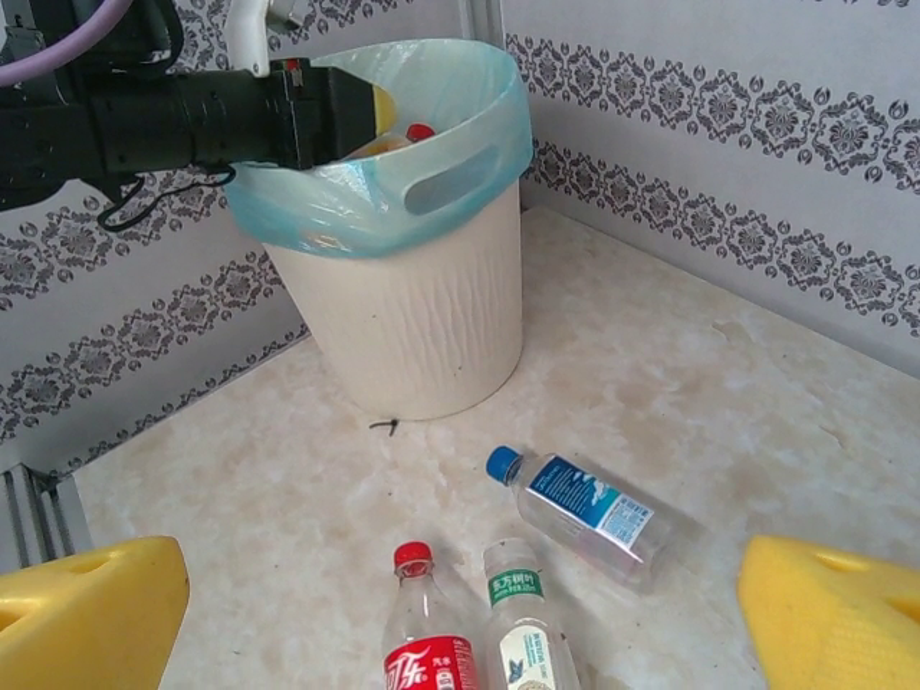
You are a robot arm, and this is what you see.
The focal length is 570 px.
Input: Would moving the gripper 4 inches in its pointing direction leave it still before the red-capped bottle at x=426, y=650?
Output: yes
Input: Distance between end-effector fingertips and the blue-labelled bottle at x=585, y=509? Use a full sentence.
Output: The gap from the gripper tips to the blue-labelled bottle at x=585, y=509 is around 14.4 inches.
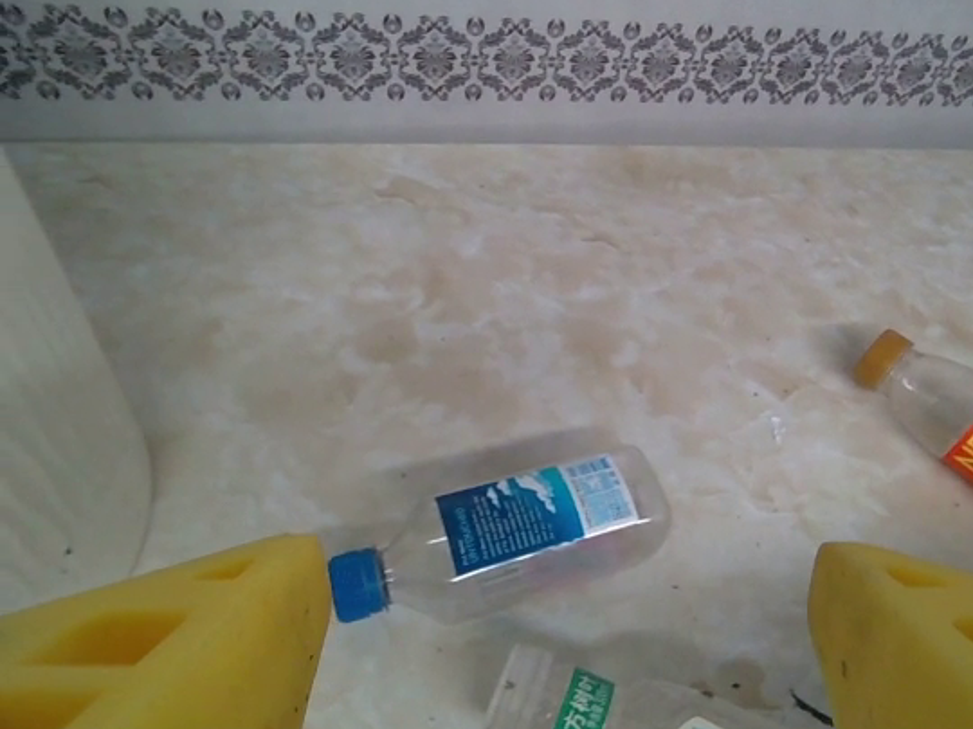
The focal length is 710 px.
Input: Would moving the gripper 20 inches in its pointing direction leave it still before the blue-capped bottle at x=478, y=548?
Output: no
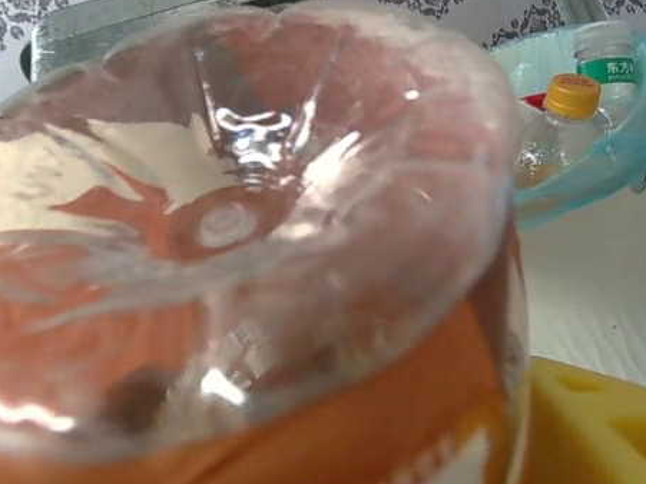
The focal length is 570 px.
Input: Would moving the gripper 8 inches in its pointing direction leave it still before the orange cap?
Output: yes
